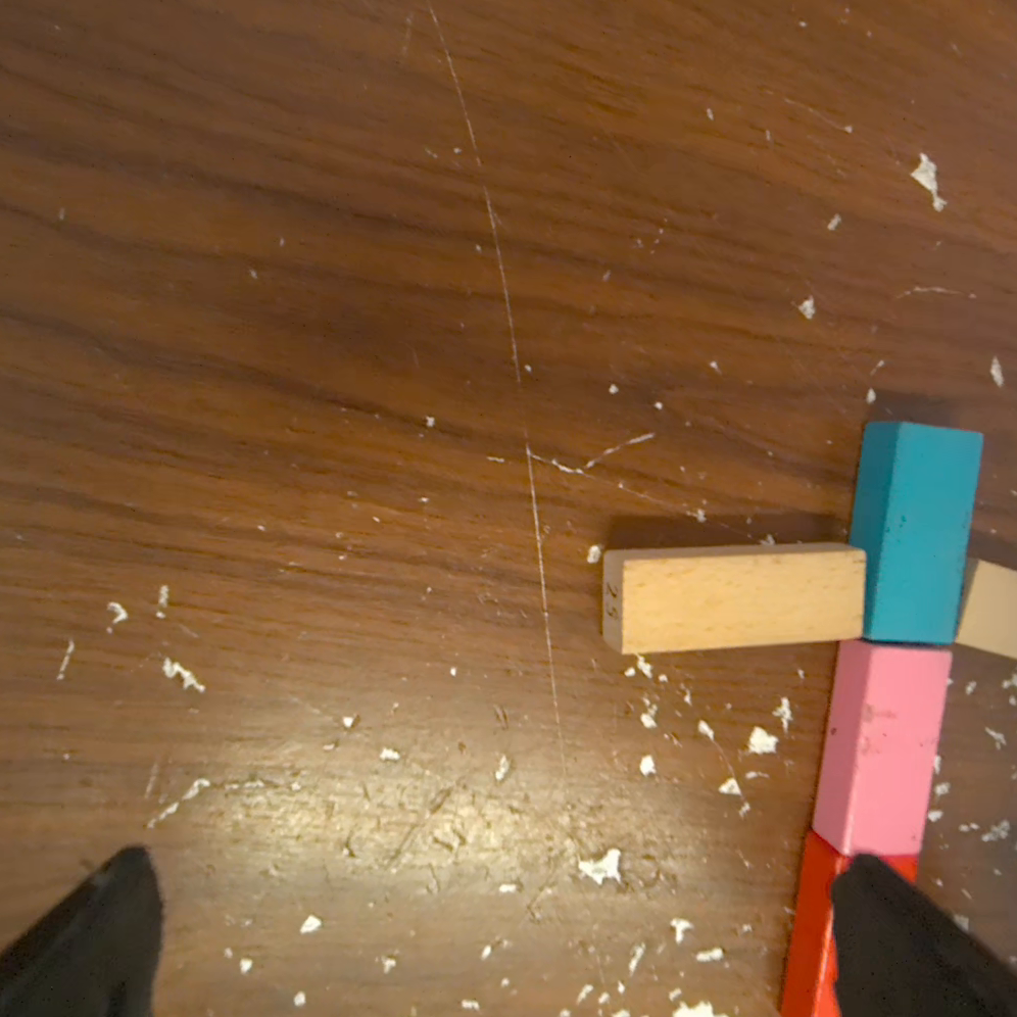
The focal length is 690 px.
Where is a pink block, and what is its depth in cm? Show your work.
Position in the image: (890, 682)
Endpoints: (826, 740), (934, 757)
Size in pixels = √((934 - 826)² + (757 - 740)²) = 109 px
Actual size ≈ 3.3 cm
Depth = focal length · actual size / size in pixels = 690 · 3.3 / 109 = 20.9 cm
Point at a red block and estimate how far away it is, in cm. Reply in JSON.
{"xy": [809, 967], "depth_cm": 21.2}
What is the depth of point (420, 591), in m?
0.184
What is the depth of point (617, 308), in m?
0.189
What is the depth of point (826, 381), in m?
0.206
